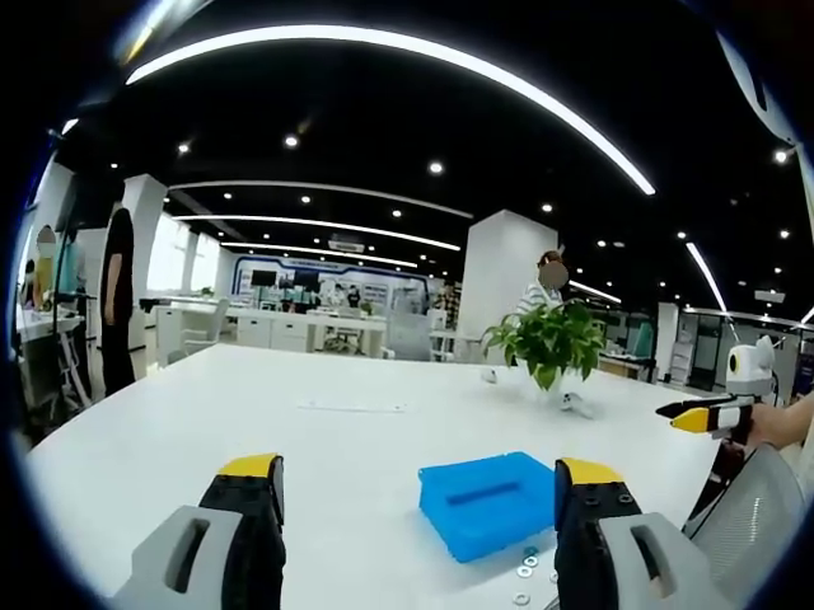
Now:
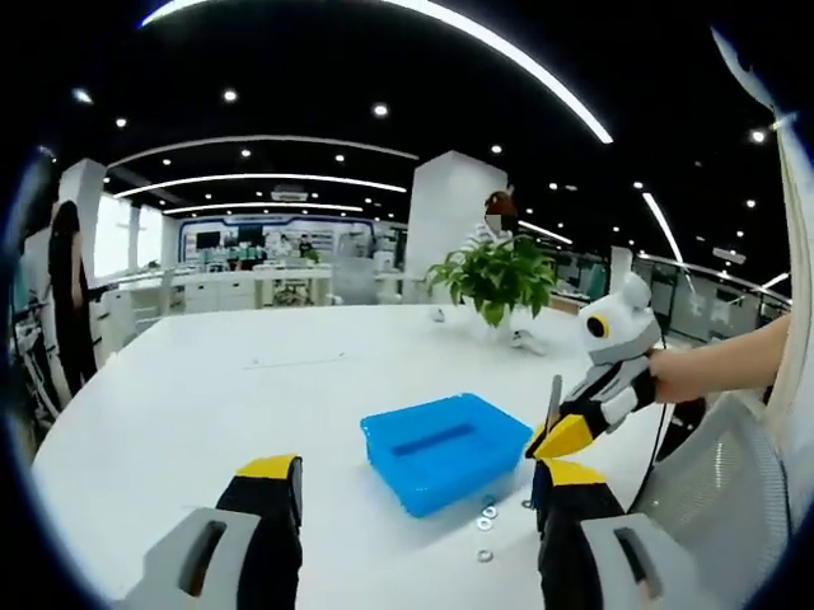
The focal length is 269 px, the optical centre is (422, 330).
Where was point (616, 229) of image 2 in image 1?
[662, 284]
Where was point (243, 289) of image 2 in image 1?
[296, 331]
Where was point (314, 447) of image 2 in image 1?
[367, 491]
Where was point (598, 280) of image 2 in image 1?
[645, 339]
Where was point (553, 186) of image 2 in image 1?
[602, 243]
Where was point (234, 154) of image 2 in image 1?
[294, 199]
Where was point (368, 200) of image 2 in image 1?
[423, 256]
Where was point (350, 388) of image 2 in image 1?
[404, 440]
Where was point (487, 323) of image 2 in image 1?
[539, 386]
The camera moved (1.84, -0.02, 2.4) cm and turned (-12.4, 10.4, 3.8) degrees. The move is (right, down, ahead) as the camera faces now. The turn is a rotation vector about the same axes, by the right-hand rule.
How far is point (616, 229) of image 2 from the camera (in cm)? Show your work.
Match in image 1: (662, 284)
Lens distortion: too large to triangulate
Estimated depth: about 391.3 cm
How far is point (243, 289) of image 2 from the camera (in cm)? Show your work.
Match in image 1: (296, 331)
Lens distortion: too large to triangulate
Estimated depth: about 203.6 cm
